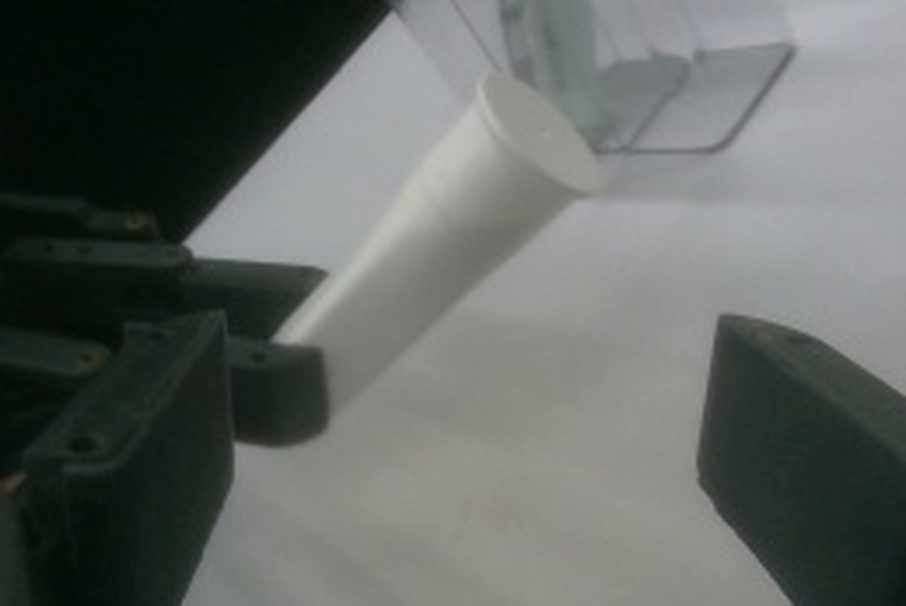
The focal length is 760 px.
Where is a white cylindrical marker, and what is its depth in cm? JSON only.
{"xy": [508, 166], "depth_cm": 12.2}
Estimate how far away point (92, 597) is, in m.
0.06
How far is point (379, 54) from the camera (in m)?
0.57
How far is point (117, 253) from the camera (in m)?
0.19
